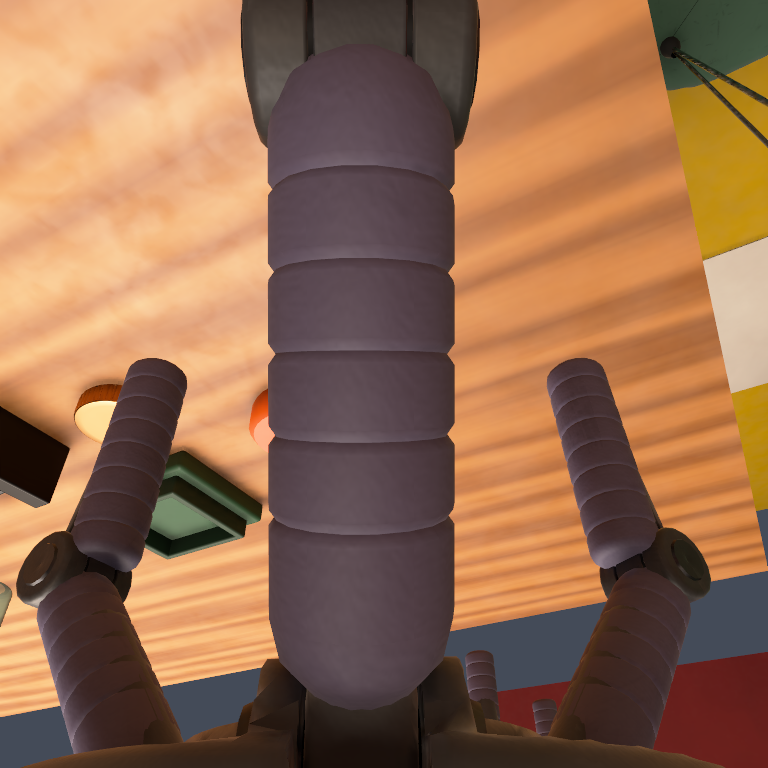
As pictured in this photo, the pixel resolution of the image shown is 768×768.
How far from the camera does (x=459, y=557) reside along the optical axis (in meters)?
0.654

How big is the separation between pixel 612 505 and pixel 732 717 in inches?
181.33

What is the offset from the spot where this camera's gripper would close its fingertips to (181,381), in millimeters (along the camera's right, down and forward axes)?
(-44, 21, 16)

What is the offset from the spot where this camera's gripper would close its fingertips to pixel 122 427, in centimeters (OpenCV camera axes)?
(-5.2, 3.1, 0.2)

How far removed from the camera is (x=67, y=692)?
9.7 cm

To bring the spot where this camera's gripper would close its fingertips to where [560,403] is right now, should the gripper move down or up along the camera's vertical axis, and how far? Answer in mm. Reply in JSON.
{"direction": "down", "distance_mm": 26}

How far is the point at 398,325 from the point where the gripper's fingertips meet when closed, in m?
0.092

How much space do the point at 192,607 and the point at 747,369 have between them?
1.711 meters

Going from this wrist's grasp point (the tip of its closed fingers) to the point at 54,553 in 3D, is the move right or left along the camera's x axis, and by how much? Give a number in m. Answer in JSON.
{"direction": "left", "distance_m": 0.057}

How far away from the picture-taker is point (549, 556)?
654 mm

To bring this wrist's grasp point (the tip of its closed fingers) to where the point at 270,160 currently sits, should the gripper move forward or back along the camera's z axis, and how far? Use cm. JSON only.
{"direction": "back", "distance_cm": 8.7}

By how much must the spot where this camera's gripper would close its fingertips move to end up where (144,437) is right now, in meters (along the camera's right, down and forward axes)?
(-0.047, 0.033, 0.002)

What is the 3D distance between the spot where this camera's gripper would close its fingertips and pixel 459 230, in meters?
0.223

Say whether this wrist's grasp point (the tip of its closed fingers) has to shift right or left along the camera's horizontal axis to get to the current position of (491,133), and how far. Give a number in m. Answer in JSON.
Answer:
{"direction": "right", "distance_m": 0.054}

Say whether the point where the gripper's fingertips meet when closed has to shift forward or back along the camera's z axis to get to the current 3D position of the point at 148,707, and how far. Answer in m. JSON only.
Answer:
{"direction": "back", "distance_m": 0.039}

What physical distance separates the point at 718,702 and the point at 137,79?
464.0 cm

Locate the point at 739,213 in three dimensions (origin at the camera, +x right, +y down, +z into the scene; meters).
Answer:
(0.808, -0.388, 1.432)

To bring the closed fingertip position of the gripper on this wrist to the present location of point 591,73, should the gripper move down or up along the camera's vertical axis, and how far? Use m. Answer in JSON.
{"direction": "up", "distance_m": 0.115}

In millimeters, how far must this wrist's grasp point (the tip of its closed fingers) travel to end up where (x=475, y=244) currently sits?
231

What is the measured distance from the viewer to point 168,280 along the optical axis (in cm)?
36.6
